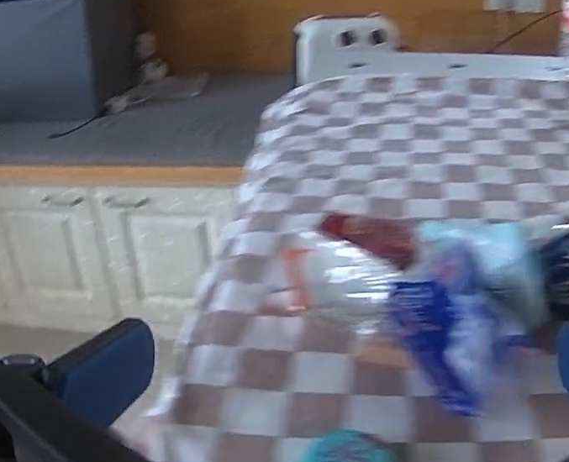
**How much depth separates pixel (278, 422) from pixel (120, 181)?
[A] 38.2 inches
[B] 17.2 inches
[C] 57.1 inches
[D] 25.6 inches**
A

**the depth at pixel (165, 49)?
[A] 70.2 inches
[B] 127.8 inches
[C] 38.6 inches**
A

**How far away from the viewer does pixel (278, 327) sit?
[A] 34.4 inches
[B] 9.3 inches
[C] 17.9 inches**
C

